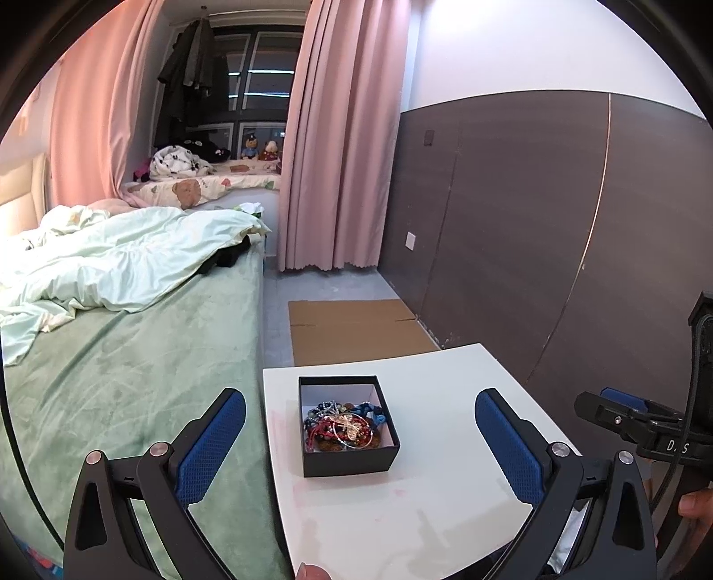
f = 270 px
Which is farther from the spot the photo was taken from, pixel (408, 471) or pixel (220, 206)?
pixel (220, 206)
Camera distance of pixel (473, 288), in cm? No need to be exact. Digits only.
104
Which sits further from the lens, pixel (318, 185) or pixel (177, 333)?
pixel (318, 185)
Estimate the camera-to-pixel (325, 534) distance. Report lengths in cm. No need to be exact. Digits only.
21
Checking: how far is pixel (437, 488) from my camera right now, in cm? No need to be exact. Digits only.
27
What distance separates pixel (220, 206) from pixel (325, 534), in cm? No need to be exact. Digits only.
177
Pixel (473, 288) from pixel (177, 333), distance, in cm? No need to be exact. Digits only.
102
